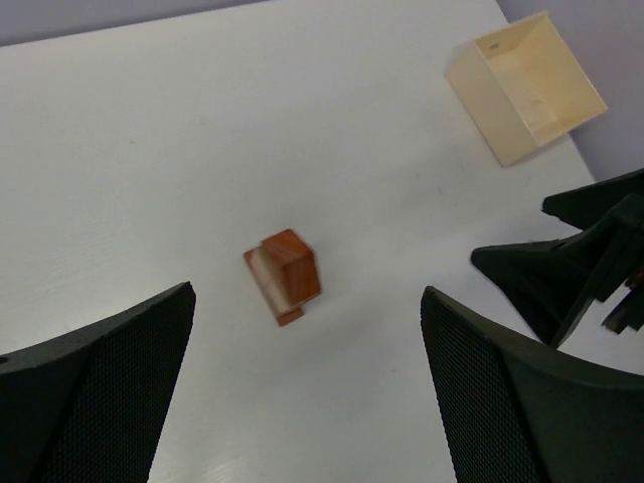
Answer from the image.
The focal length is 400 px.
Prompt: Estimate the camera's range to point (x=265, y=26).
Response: 518 millimeters

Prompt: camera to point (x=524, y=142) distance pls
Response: 510 millimeters

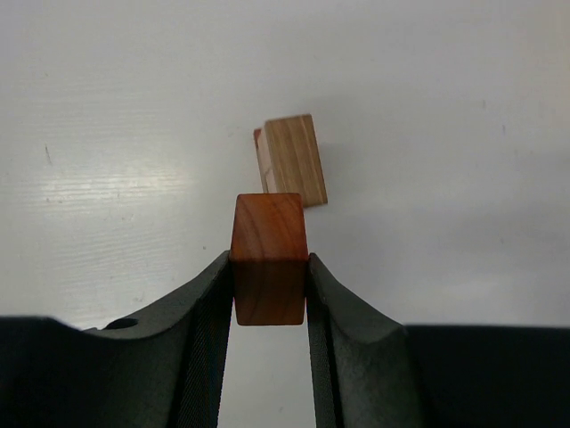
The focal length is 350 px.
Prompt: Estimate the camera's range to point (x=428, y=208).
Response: 361 millimeters

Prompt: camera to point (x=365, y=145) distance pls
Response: 350 millimeters

